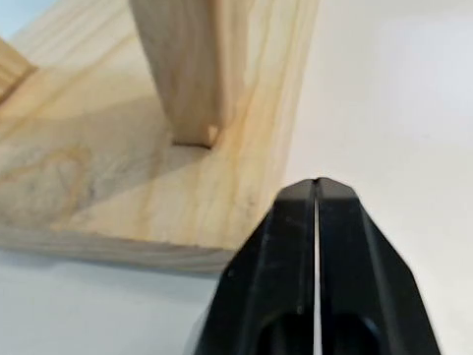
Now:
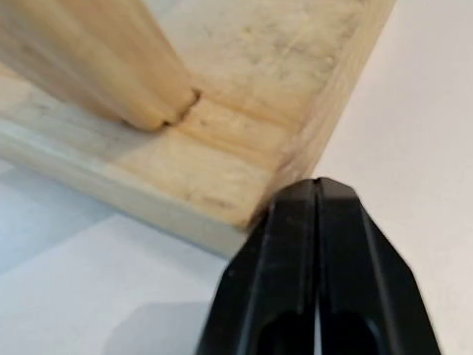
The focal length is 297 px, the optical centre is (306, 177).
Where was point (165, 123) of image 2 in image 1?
moved
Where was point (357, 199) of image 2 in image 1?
on the gripper
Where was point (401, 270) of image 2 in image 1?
on the gripper
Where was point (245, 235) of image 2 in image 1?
on the gripper
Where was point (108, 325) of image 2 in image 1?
out of view
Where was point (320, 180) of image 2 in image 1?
on the gripper
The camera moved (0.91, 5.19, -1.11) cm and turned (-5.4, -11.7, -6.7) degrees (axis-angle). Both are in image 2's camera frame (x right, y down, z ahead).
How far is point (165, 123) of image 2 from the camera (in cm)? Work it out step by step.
Match in image 1: it moved, so can't triangulate
Depth ≈ 9.1 cm
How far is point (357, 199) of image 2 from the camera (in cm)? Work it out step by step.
Match in image 1: it moves with the camera, so can't triangulate
Depth ≈ 7.4 cm
